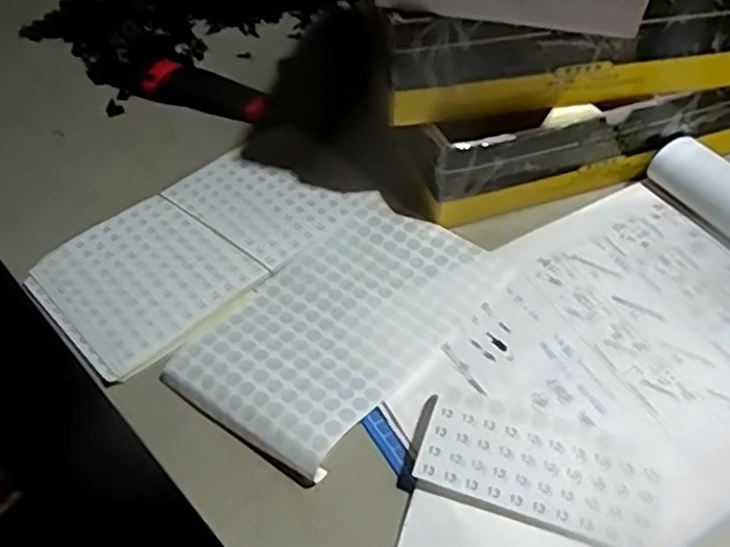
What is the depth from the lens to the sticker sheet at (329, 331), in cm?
44.9
